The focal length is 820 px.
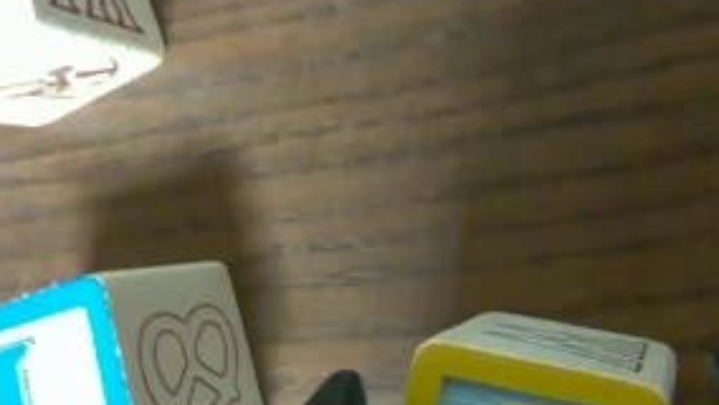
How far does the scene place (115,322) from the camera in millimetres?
114

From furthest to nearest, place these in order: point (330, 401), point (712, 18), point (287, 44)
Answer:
point (287, 44) → point (712, 18) → point (330, 401)

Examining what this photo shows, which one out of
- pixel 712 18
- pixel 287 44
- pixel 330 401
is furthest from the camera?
pixel 287 44

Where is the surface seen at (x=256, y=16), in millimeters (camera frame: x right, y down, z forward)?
(-17, -31, 142)

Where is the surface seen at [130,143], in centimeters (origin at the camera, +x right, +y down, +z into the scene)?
(-3.8, -1.1, 15.0)

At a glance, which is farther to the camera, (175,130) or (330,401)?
(175,130)

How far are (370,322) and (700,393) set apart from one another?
0.166 feet

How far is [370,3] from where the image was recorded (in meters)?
0.134

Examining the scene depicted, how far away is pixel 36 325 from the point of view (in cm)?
11.8

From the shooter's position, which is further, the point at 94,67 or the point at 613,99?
the point at 94,67

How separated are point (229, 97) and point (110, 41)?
0.066 ft

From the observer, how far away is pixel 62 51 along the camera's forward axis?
131 mm

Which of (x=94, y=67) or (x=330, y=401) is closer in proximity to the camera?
(x=330, y=401)

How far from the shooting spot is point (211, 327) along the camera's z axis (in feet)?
0.434

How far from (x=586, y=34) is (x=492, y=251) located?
0.036 m

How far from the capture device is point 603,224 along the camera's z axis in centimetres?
11.8

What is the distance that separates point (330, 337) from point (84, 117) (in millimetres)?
60

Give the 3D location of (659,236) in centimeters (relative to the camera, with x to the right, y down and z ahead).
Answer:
(4.4, 0.5, 11.5)

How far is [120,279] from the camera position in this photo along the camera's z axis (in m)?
0.117

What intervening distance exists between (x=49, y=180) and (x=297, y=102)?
4.9 cm

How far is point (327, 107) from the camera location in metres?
0.136

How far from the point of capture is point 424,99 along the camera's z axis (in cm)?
13.0

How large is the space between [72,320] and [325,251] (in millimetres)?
38
